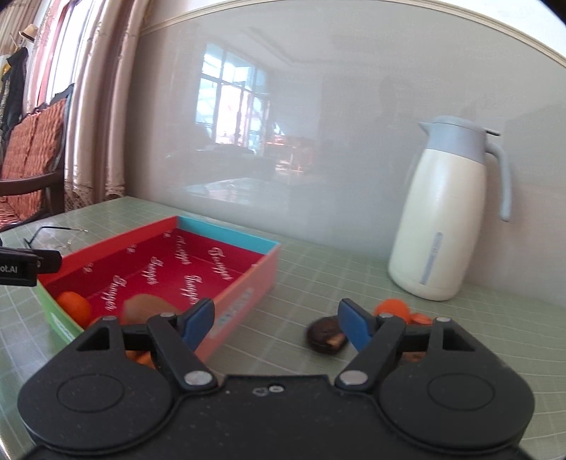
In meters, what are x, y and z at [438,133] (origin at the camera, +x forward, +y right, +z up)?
(0.288, 0.218, 0.146)

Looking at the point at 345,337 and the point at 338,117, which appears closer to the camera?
the point at 345,337

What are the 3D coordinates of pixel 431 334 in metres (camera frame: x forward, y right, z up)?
(0.073, 0.051, -0.031)

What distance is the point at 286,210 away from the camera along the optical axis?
524mm

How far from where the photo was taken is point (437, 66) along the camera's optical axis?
1.073ft

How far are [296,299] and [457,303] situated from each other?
24.6 cm

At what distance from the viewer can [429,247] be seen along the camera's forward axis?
0.31m

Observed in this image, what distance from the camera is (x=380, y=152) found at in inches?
16.60

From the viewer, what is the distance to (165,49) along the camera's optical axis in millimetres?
533

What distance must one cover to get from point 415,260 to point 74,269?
0.41m

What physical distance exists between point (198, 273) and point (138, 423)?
0.30 metres

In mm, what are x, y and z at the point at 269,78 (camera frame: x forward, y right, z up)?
(461, -16, 328)

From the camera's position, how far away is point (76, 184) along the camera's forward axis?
1.859 feet

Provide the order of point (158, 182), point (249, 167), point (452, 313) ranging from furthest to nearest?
point (158, 182), point (249, 167), point (452, 313)

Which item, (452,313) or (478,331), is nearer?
(478,331)

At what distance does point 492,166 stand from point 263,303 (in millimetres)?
445

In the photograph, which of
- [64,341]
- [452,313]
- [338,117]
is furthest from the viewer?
[338,117]

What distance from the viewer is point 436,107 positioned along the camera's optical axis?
35.4 cm

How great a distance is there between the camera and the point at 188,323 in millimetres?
96

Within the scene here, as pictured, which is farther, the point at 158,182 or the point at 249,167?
the point at 158,182

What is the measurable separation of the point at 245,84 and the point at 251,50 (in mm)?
84

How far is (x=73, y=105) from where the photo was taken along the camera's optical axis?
0.50 metres

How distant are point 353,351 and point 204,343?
0.14m
